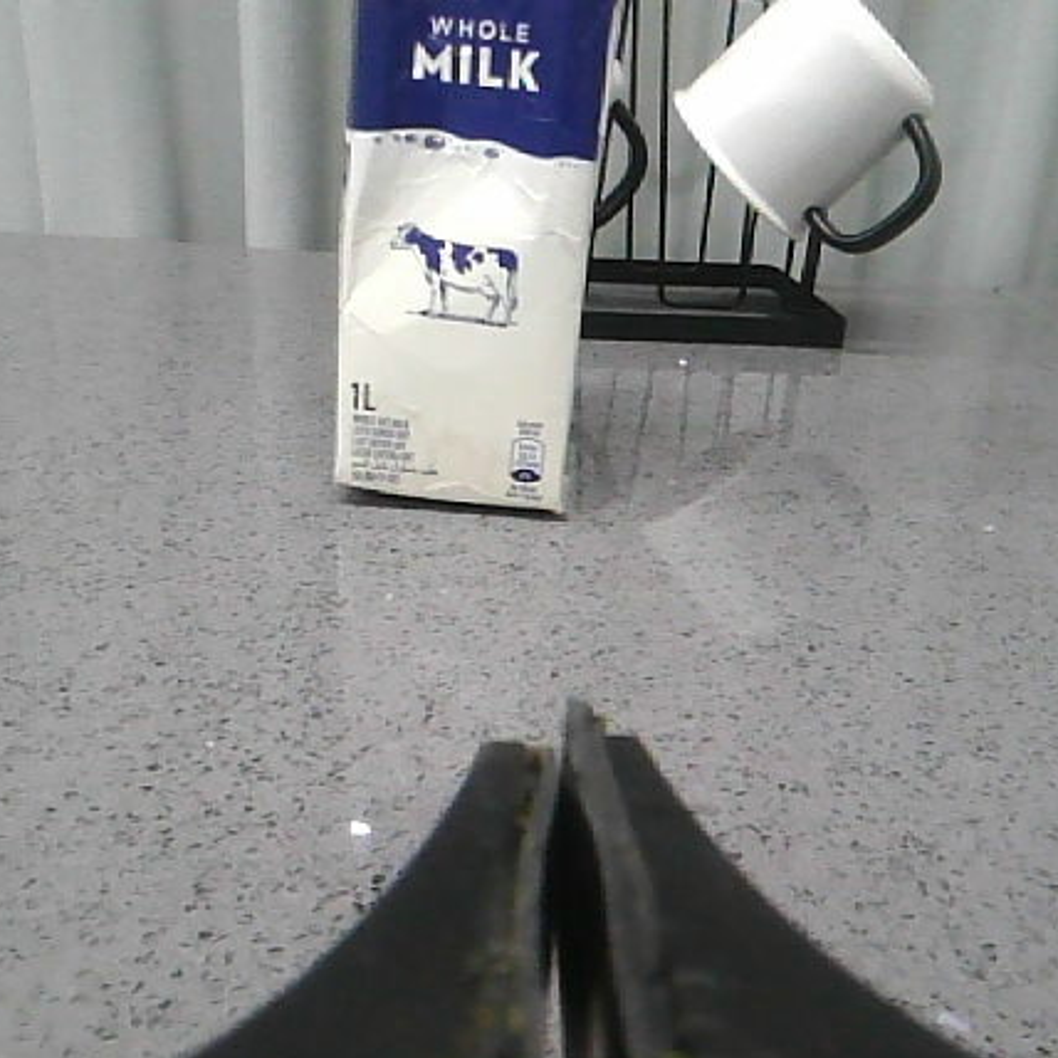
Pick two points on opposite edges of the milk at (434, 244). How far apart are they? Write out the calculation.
True size: about 7.2 cm
Edge pixels: (341, 237), (588, 256)
Size in pixels = sqrt((588 - 341)^2 + (256 - 237)^2) = 248 px
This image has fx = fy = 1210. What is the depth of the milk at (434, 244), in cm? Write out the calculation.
Distance = focal length * true size / size in pixels = 1210 * 7.2 / 248 = 35.1 cm
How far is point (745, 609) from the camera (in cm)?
34.0
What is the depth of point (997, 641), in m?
0.33
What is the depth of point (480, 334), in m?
0.36
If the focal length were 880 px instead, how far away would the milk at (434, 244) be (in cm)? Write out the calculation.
Distance = focal length * true size / size in pixels = 880 * 7.2 / 248 = 25.5 cm
